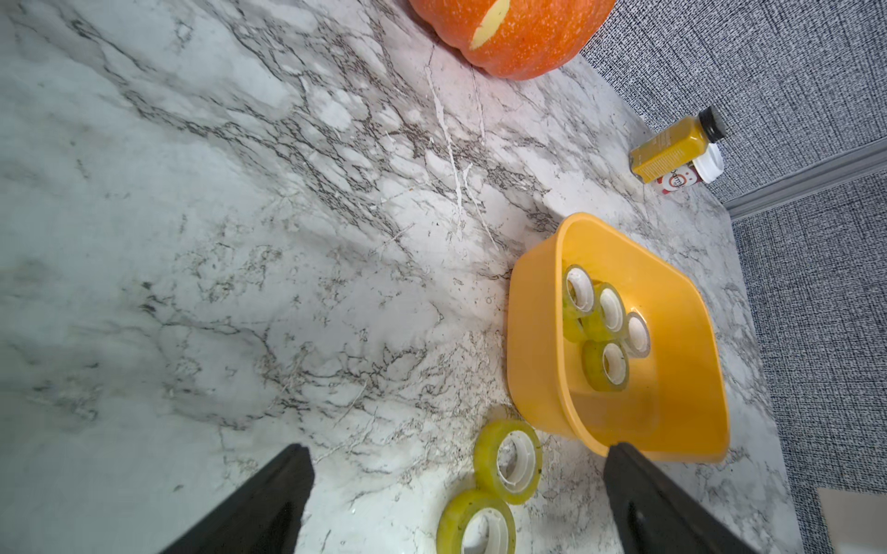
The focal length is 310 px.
How do I reposition the tool tip sideways and up or down so it's aimed at the roll at (513, 483)?
(A) left by 40 millimeters; down by 116 millimeters
(B) right by 40 millimeters; down by 116 millimeters
(C) left by 40 millimeters; up by 116 millimeters
(D) right by 40 millimeters; up by 116 millimeters
(B) right by 40 millimeters; down by 116 millimeters
Robot, how far are your fingertips from the pumpkin?
(A) 280 millimeters
(B) 537 millimeters
(C) 1031 millimeters
(A) 280 millimeters
What is the depth gap between the gripper fingertips and the roll at (513, 483), along the approach direction only?
(A) 64 millimeters
(B) 41 millimeters
(A) 64 millimeters
